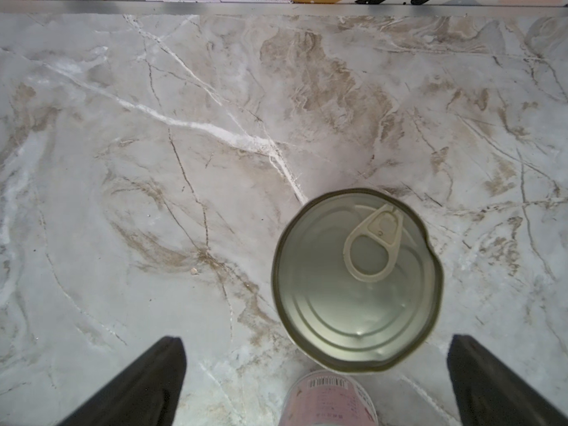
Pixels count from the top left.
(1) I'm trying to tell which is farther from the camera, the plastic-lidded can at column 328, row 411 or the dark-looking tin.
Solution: It would be the plastic-lidded can.
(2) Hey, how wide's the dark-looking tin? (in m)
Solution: I'd say 0.072 meters.
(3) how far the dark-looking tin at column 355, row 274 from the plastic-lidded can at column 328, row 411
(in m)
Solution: Roughly 0.100 meters in a straight line.
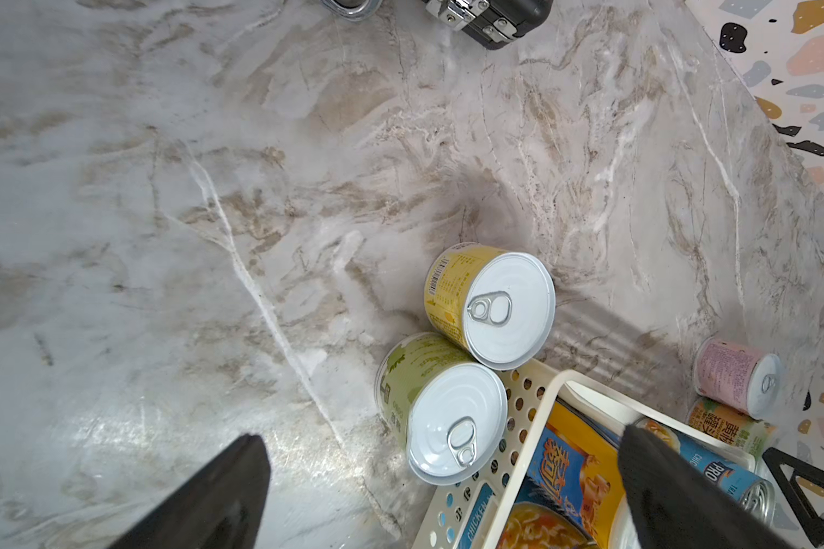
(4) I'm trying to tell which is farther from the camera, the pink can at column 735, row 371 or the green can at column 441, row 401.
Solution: It would be the pink can.
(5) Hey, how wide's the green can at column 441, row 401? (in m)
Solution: I'd say 0.073 meters.
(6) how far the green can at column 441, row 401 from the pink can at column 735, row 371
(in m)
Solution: Roughly 0.399 meters in a straight line.
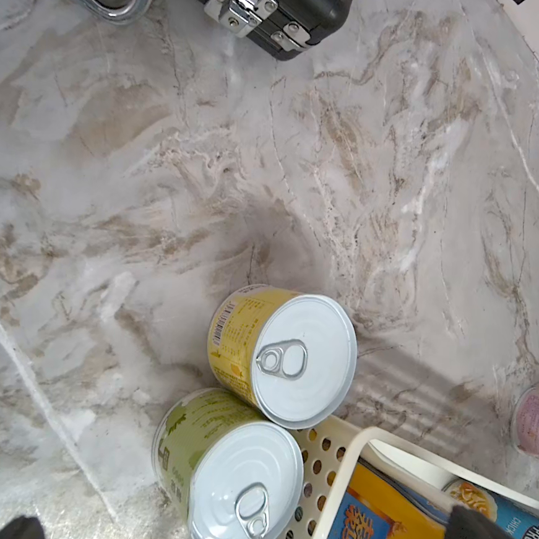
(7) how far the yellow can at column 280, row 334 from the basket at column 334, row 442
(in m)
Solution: Roughly 0.078 meters in a straight line.
